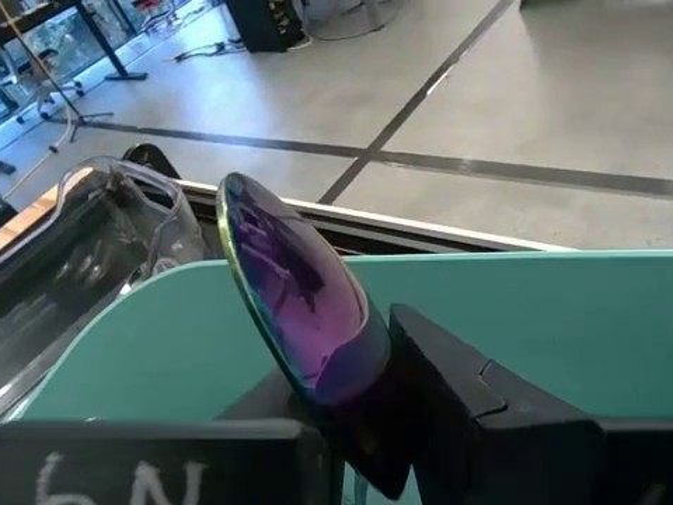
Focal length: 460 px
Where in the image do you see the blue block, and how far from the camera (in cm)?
not found
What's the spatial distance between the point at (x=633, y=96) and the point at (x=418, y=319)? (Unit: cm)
198.9 centimeters
